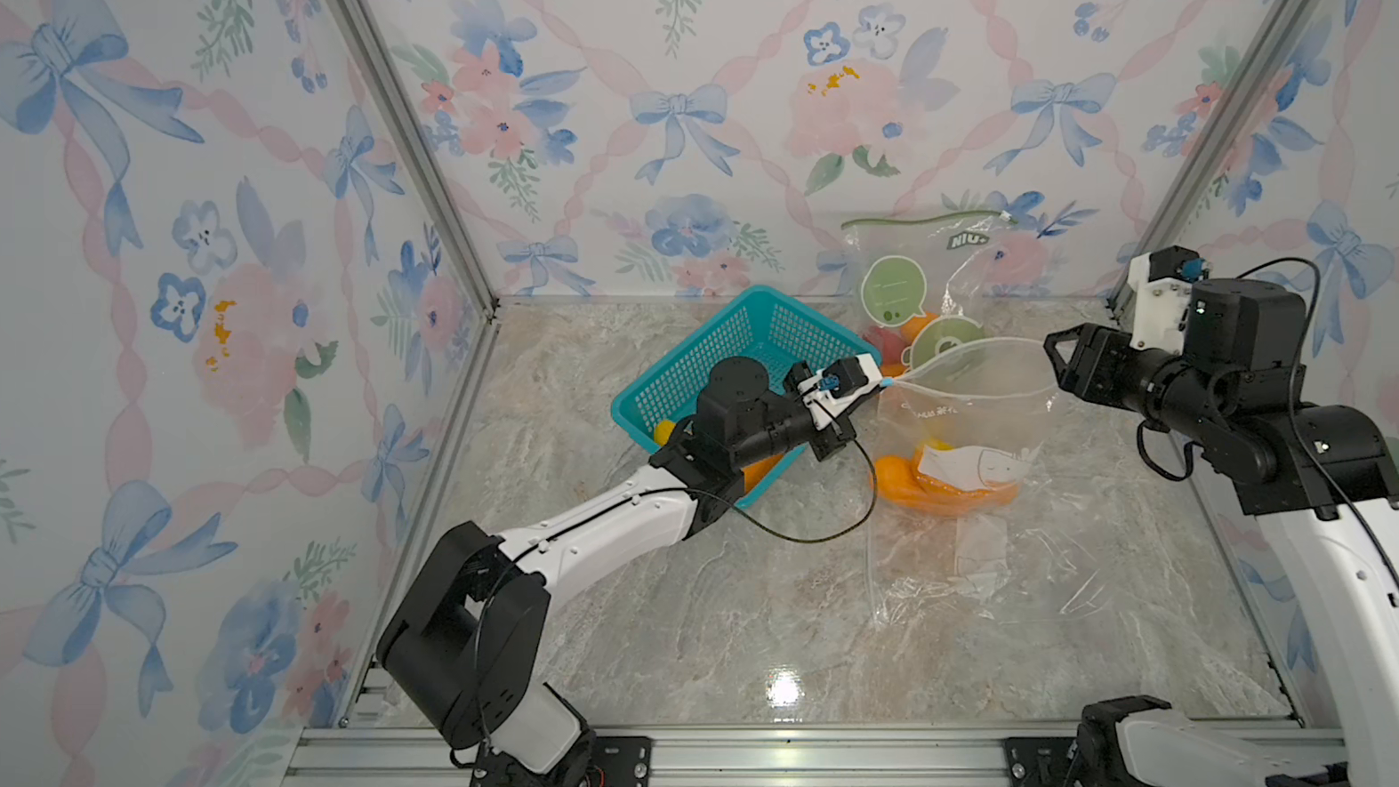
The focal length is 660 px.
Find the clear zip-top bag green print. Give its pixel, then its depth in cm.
(904, 269), 97.5 cm
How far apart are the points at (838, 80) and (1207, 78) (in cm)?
52.3
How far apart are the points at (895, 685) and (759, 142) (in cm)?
79.0
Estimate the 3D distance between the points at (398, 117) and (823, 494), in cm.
81.9
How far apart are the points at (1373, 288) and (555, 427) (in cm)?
108.6
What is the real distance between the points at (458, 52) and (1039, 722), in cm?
114.9
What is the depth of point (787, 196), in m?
1.099
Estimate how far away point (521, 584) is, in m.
0.457
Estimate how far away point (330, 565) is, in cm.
83.3
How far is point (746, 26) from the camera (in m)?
0.895
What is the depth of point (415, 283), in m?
1.043
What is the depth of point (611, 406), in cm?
95.3
